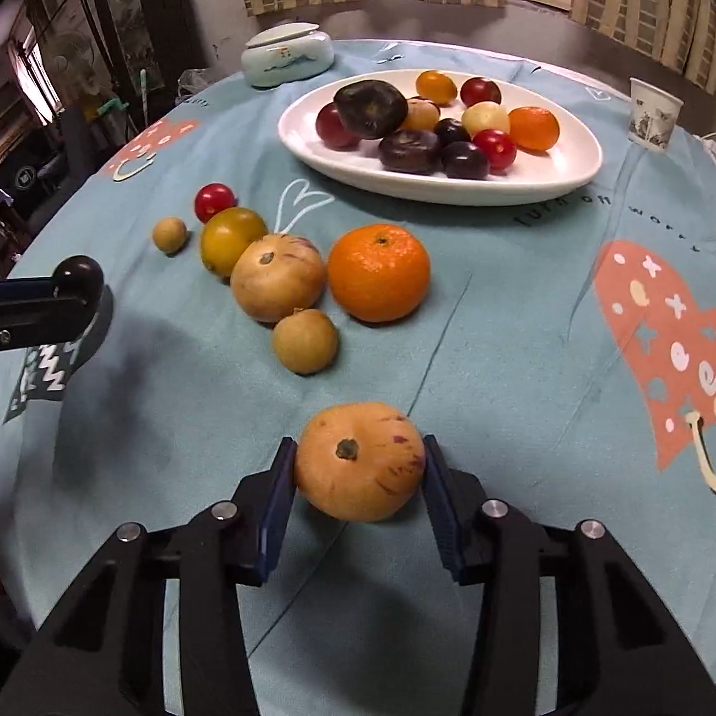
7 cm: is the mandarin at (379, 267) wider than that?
no
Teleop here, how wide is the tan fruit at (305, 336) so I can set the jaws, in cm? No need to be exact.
3 cm
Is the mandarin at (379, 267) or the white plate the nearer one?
the mandarin
